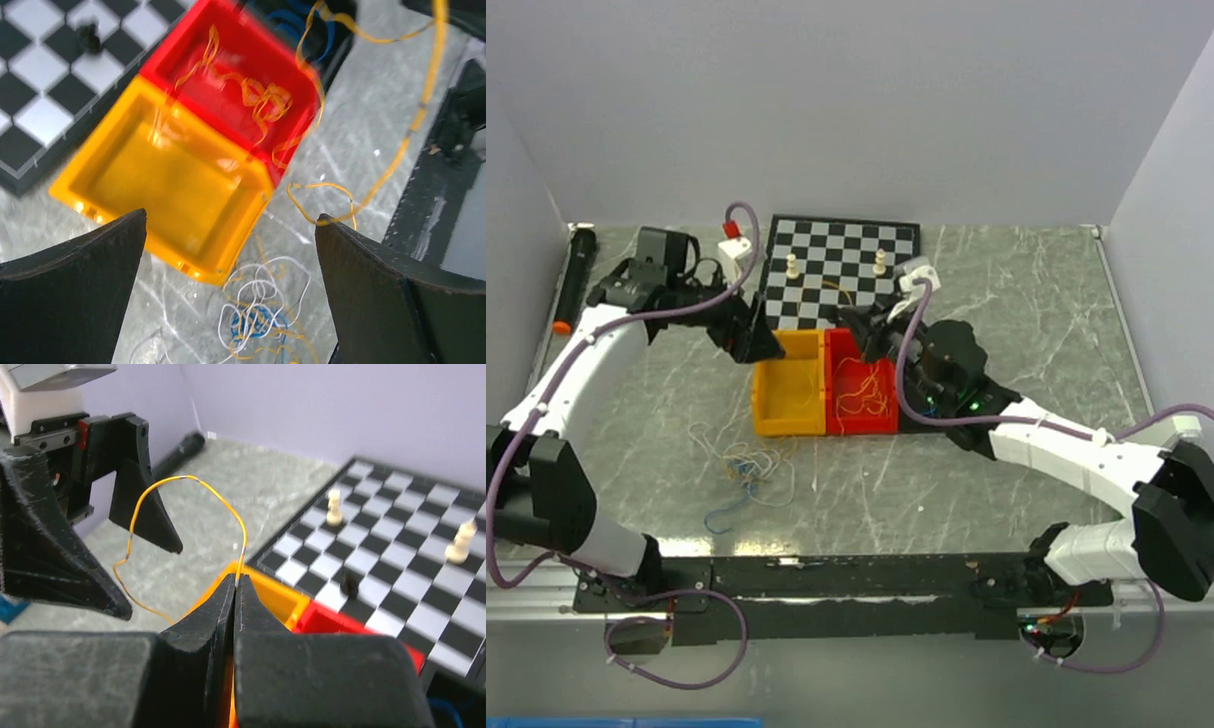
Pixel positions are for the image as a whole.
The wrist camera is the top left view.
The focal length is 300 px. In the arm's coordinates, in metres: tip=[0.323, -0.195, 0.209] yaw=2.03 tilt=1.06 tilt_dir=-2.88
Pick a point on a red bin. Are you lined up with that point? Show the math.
Red bin: pixel (250, 95)
Going straight down, the gripper lands at: (179, 223)
Offset right in the image ≈ 0.080 m
Offset up in the image ≈ 0.159 m
Image right, in the arm's axes = (cos(yaw), sin(yaw)) = (cos(2.03), sin(2.03)) = (-0.443, 0.896)
Image up, in the arm's axes = (-sin(yaw), cos(yaw)) = (-0.896, -0.443)
Move = offset right × image right + offset up × image up = 0.080 × (-0.443, 0.896) + 0.159 × (-0.896, -0.443) = (-0.178, 0.001) m
Goal = tip + move = (0.323, -0.195) + (-0.178, 0.001) = (0.145, -0.194) m
Length of the move = √((-0.178)² + 0.001²) = 0.178 m
Lined up (within 0.02 m)? 0.178 ≥ 0.02, so no
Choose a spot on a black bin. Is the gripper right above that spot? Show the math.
Black bin: pixel (323, 31)
Going straight down, the gripper lands at: (179, 223)
Offset right in the image ≈ 0.179 m
Offset up in the image ≈ 0.262 m
Image right, in the arm's axes = (cos(yaw), sin(yaw)) = (cos(2.03), sin(2.03)) = (-0.443, 0.896)
Image up, in the arm's axes = (-sin(yaw), cos(yaw)) = (-0.896, -0.443)
Move = offset right × image right + offset up × image up = 0.179 × (-0.443, 0.896) + 0.262 × (-0.896, -0.443) = (-0.314, 0.044) m
Goal = tip + move = (0.323, -0.195) + (-0.314, 0.044) = (0.009, -0.151) m
Length of the move = √((-0.314)² + 0.044²) = 0.317 m
Lined up (within 0.02 m)? 0.317 ≥ 0.02, so no
